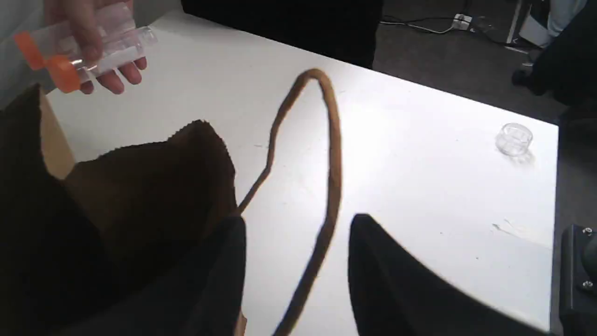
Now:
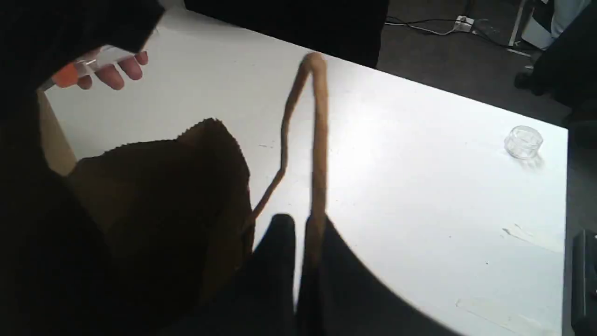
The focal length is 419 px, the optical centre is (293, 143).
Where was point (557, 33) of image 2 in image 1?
[554, 31]
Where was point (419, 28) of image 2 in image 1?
[417, 27]
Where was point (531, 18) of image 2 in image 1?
[528, 16]
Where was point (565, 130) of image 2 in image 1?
[555, 127]
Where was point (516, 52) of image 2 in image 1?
[513, 49]
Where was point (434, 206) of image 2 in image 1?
[426, 203]
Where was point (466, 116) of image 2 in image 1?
[459, 115]
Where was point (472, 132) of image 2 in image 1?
[464, 130]
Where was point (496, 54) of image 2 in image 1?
[494, 52]
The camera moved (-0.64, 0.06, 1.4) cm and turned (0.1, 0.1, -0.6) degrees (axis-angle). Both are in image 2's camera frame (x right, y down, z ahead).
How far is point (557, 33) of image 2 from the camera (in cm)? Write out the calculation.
In image 1: (554, 31)
Lens distortion: small
Without the rotation = (554, 31) rotated by (-0.1, -0.1, 0.6) degrees = (554, 35)
Disparity in x = 554 - 557 = -3 px, too small to triangulate
Depth ≈ 206.4 cm
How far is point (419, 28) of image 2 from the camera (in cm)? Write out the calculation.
In image 1: (417, 27)
Lens distortion: small
Without the rotation = (417, 27) rotated by (-0.1, -0.1, 0.6) degrees = (417, 29)
Disparity in x = 417 - 419 = -2 px, too small to triangulate
Depth ≈ 239.8 cm
